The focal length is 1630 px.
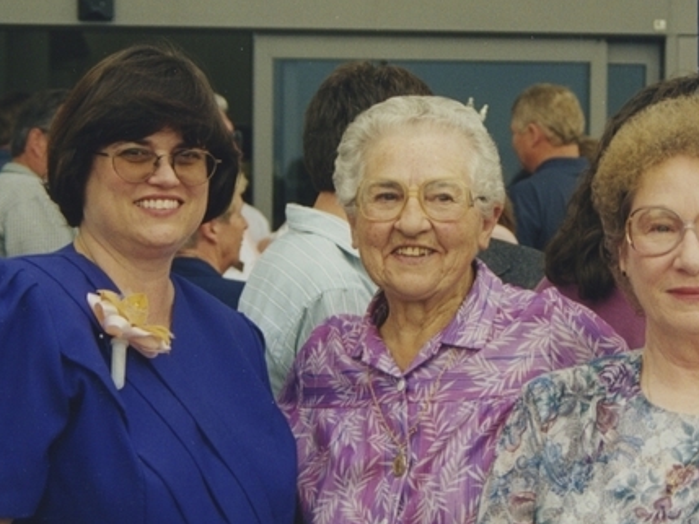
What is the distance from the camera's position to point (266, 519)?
3.05 m

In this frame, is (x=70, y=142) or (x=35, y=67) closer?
(x=70, y=142)

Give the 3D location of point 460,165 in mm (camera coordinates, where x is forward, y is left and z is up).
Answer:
(3221, -219, 191)

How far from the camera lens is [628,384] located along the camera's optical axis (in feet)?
9.39

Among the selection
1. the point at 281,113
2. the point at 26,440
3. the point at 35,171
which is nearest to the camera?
the point at 26,440

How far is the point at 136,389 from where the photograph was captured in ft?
9.73

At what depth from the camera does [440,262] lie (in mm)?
3201

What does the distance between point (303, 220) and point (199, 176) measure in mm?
931

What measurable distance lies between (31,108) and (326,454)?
382 cm

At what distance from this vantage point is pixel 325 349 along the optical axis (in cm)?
337

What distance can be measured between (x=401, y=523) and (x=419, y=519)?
4 centimetres

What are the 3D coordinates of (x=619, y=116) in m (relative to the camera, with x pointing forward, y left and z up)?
(3.18, -0.53, 0.29)

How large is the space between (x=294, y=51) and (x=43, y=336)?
253 inches

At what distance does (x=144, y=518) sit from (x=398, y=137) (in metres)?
0.93

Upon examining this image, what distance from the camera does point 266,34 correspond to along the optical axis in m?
9.15

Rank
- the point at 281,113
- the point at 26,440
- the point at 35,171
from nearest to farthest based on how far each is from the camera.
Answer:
the point at 26,440 → the point at 35,171 → the point at 281,113

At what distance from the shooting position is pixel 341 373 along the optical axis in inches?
130

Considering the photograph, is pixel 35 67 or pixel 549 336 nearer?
pixel 549 336

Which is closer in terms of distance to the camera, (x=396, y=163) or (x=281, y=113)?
(x=396, y=163)

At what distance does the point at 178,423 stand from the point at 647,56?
22.2 feet

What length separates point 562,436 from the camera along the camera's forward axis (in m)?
2.82

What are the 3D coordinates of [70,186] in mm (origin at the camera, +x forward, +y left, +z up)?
(3130, 524, 142)

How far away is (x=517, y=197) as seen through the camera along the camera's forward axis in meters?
7.05
